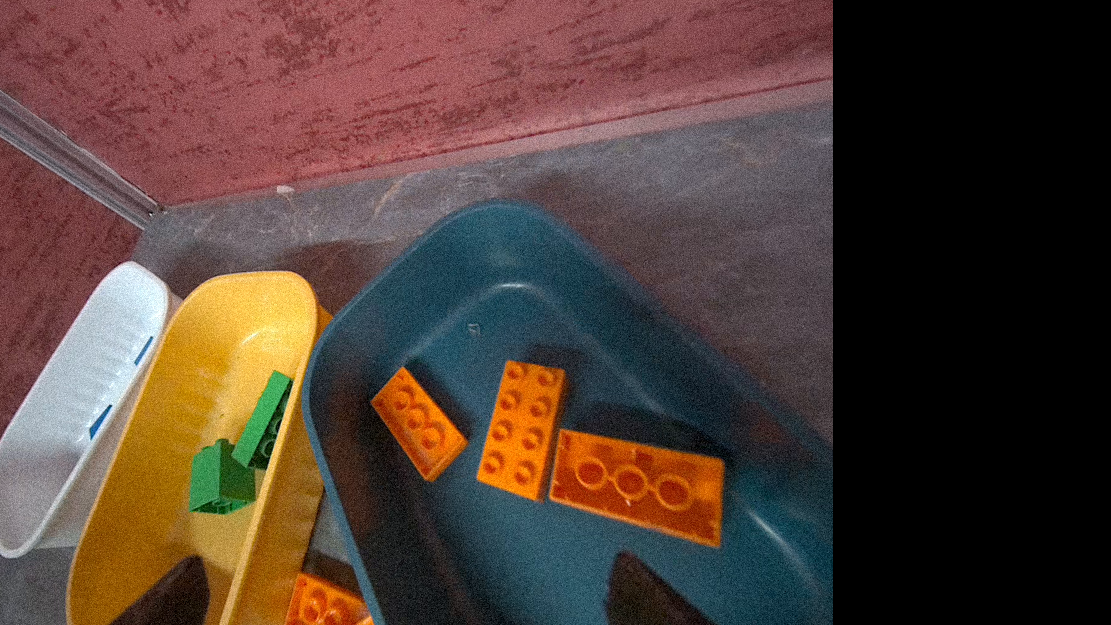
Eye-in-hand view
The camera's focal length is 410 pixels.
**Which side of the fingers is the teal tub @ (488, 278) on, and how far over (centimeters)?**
right: 5.8

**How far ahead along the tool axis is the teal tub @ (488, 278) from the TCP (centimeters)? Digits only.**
19.0

